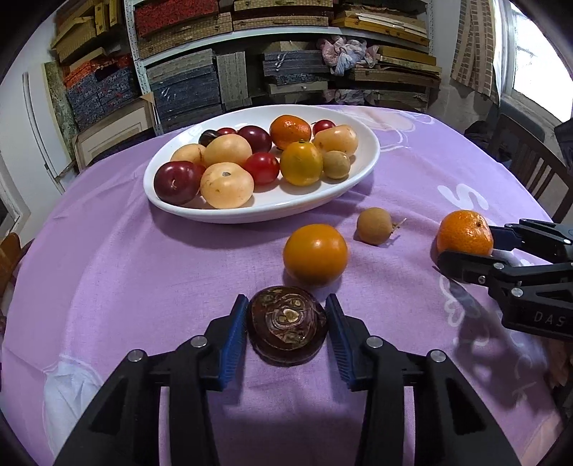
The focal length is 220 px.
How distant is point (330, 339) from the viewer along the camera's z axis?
0.11 meters

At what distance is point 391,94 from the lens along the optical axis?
105.2 centimetres

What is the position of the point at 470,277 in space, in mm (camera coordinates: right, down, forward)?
(113, 21, 100)

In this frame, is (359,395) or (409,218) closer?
(359,395)

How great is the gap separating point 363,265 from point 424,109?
172.9 centimetres

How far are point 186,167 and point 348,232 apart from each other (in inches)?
5.35

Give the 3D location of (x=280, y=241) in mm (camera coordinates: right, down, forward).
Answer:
(-5, -1, 159)

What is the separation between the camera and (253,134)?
0.672 feet

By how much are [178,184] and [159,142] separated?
12.54 inches

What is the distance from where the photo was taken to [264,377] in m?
0.10

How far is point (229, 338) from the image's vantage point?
3.22 inches

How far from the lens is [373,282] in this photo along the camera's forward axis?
13.3 centimetres

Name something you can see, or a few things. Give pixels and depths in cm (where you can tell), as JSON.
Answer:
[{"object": "dark brown water chestnut", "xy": [287, 325]}, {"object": "orange-yellow fruit", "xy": [315, 253], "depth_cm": 11.4}, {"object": "white oval plate", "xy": [362, 169]}, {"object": "wooden chair", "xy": [530, 161]}, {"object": "small brown fruit", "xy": [375, 226], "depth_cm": 14.1}, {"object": "mandarin", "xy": [465, 234], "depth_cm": 11.3}]

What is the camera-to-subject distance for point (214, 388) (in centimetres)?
6.2

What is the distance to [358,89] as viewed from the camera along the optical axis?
104.4cm

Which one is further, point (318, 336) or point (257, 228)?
point (257, 228)

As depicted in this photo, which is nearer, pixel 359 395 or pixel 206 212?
pixel 359 395
